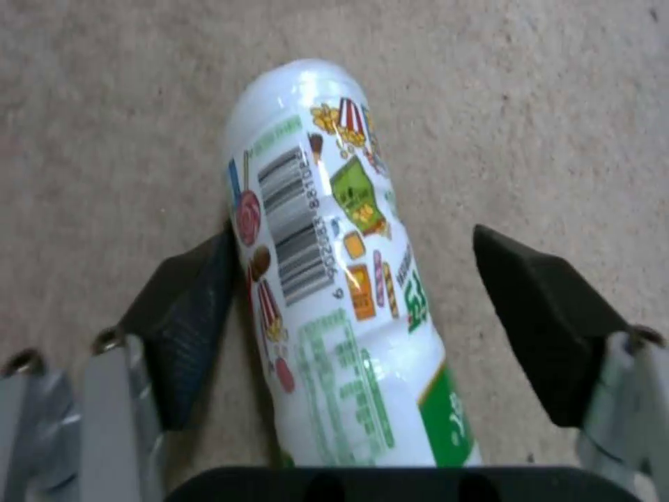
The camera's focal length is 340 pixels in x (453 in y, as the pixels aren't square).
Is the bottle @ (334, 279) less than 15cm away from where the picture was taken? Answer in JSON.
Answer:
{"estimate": true}
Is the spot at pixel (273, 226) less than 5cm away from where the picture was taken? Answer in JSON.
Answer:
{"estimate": false}
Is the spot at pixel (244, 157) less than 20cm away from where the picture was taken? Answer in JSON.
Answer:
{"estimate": true}
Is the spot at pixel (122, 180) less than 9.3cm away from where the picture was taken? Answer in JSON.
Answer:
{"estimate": false}
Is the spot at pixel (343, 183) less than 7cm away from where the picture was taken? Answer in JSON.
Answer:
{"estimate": false}
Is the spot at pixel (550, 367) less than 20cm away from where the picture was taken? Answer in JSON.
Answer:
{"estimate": true}
